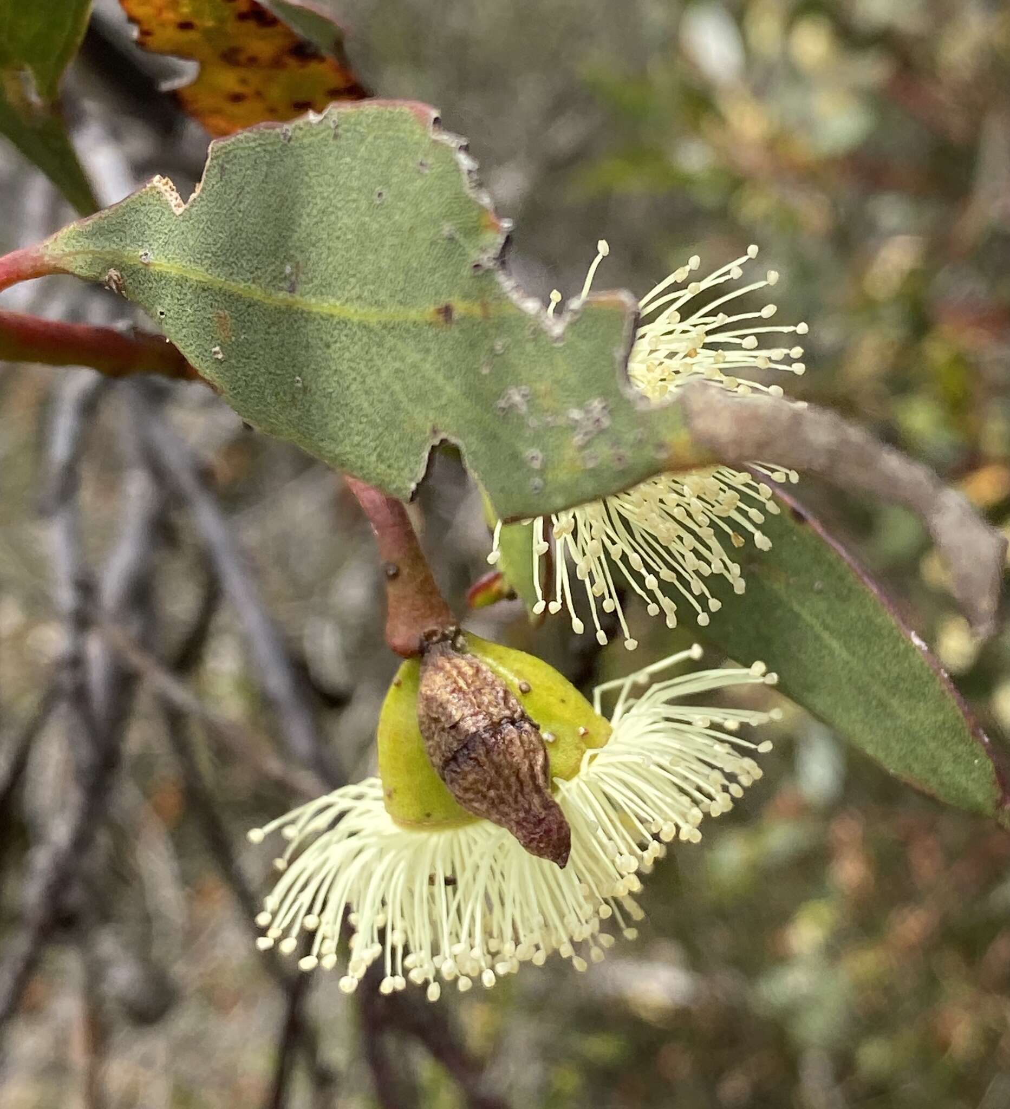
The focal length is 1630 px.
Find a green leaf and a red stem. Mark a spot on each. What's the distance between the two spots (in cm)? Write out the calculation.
Green leaf: pixel (380, 310), depth ≈ 9.1 cm
Red stem: pixel (405, 574), depth ≈ 10.8 cm
Gap in the image plane ≈ 1.5 cm
Depth gap = 10.8 - 9.1 = 1.7 cm
Total distance = √(gap in the image plane² + depth gap²) = √(1.5² + 1.7²) = 2.3 cm
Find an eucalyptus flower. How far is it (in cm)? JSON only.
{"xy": [476, 866], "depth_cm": 12.5}
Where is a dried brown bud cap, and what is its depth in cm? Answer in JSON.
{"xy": [488, 751], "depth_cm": 10.3}
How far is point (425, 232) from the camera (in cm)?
9.0
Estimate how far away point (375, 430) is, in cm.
9.2
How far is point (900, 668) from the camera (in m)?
0.106
